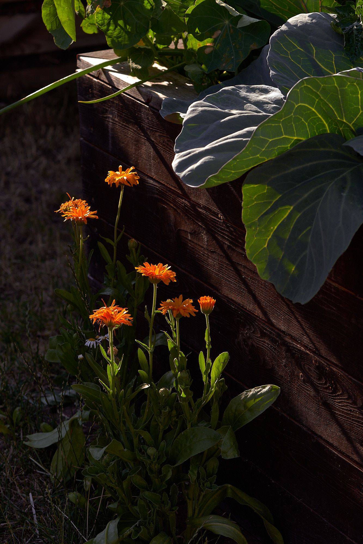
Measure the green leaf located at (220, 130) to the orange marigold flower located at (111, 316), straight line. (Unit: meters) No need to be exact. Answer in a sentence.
The Euclidean distance from the green leaf located at (220, 130) to the orange marigold flower located at (111, 316) measures 0.28 m.
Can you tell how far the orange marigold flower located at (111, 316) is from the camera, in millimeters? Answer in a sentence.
The range from the camera to the orange marigold flower located at (111, 316) is 1106 mm.
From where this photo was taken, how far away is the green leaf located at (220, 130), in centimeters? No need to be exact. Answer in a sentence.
The distance between the lens and the green leaf located at (220, 130) is 109 cm.
